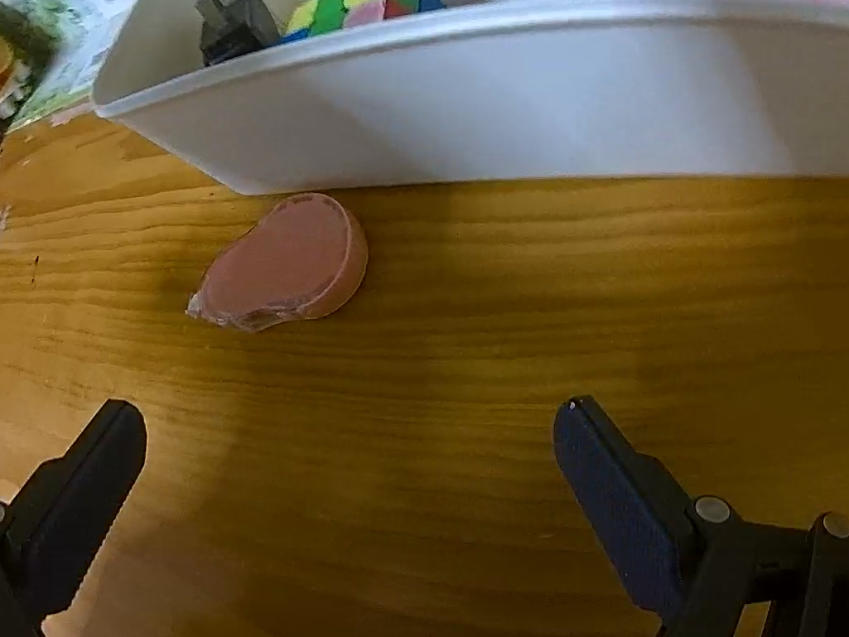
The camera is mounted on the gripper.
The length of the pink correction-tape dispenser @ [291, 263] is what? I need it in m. That's around 0.07 meters.
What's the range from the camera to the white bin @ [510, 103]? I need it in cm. It's about 13 centimeters away.
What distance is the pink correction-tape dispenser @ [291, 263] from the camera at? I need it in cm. Looks like 19 centimeters.
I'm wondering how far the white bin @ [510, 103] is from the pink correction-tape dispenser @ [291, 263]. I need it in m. It comes to 0.10 meters.
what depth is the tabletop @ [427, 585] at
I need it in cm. That's 14 centimeters.
